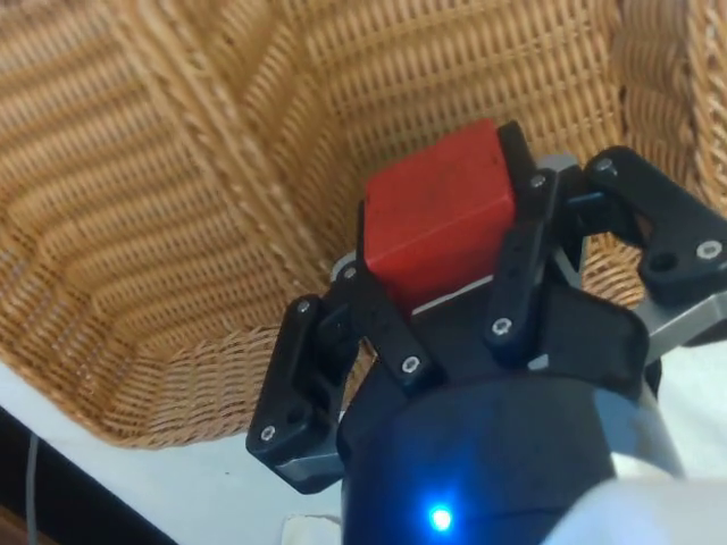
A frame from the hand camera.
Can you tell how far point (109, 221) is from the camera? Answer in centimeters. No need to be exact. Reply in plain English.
It's 39cm away.

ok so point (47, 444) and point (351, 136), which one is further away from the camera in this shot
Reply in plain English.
It's point (47, 444).

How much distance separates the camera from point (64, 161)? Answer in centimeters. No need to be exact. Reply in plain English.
That's 36cm.

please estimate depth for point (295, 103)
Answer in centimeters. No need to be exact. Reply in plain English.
Somewhere near 31cm.

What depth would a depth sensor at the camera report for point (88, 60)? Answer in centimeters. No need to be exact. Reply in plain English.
Approximately 32cm.

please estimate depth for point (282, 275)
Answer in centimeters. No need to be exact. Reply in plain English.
34cm from the camera.

